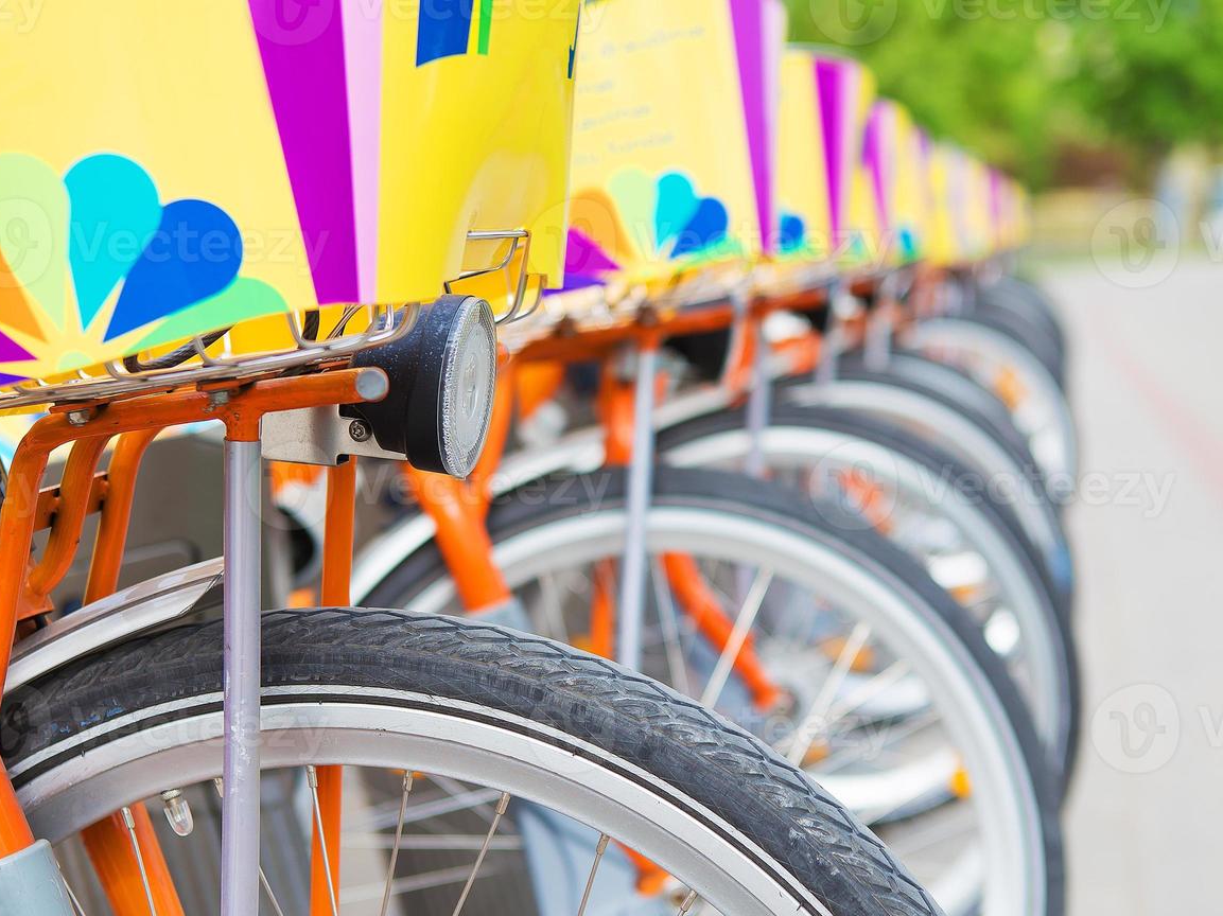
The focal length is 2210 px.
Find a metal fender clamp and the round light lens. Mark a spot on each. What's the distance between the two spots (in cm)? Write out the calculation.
Metal fender clamp: pixel (3, 906), depth ~ 91.3 cm
Round light lens: pixel (468, 388), depth ~ 90.3 cm
Difference in the image plane ~ 28.7 cm
Depth difference = 91.3 - 90.3 = 1.0 cm
Total distance = sqrt(difference in the image plane**2 + depth difference**2) = sqrt(28.7**2 + 1.0**2) = 28.7 cm
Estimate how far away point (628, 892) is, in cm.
135.9
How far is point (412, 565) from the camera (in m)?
1.42
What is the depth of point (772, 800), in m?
0.89
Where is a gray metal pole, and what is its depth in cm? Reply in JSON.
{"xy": [638, 511], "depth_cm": 139.8}
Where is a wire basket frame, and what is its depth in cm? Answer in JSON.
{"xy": [224, 360], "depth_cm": 84.2}
